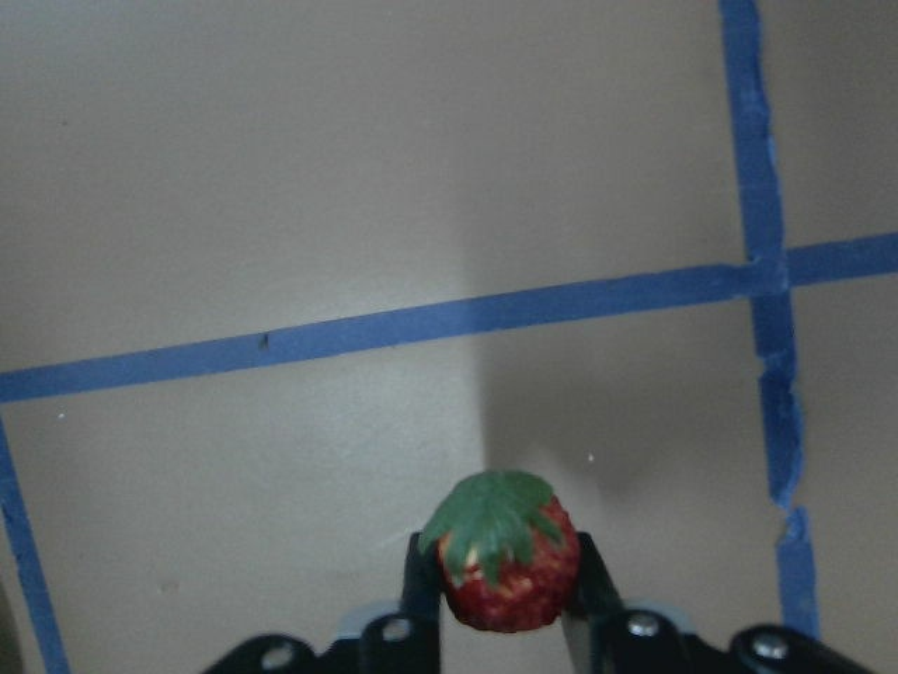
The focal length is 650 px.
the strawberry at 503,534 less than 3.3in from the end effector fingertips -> yes
